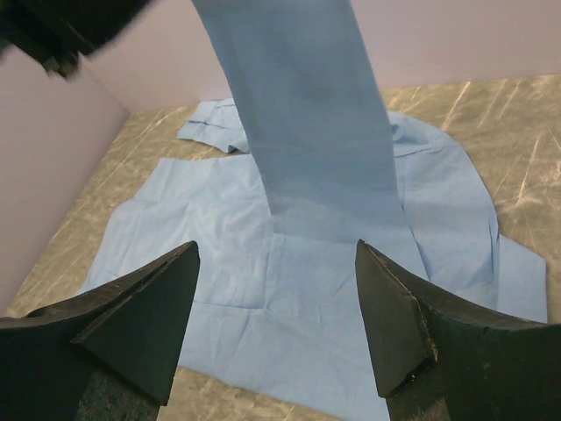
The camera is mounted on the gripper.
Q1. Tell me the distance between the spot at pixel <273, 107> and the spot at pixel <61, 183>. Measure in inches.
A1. ~27.1 in

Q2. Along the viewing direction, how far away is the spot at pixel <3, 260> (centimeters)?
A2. ~68.7 cm

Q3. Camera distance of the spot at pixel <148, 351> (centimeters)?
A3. ~9.7 cm

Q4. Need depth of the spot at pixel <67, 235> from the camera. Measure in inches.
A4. ~28.6 in

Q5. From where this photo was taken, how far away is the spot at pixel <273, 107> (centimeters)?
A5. ~30.0 cm

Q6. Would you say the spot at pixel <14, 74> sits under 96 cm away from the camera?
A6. yes

